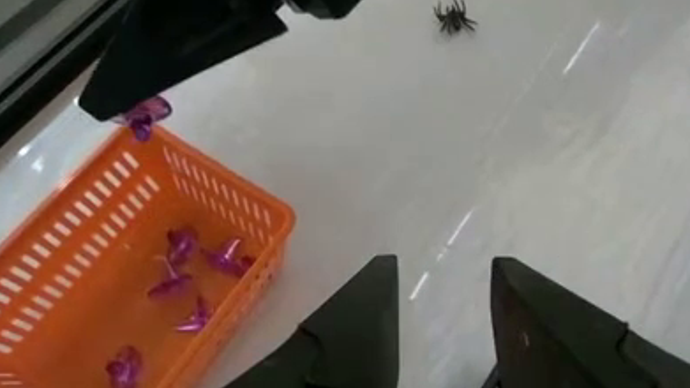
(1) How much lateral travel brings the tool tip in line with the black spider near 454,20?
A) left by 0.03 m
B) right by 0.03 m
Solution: B
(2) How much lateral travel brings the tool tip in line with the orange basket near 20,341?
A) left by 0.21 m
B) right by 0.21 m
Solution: A
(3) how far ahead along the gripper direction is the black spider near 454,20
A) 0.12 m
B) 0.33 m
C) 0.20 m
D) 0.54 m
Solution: B
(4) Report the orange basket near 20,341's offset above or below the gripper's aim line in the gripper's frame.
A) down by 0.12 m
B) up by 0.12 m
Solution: A
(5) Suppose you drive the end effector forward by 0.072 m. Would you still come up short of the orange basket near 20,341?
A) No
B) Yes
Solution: B
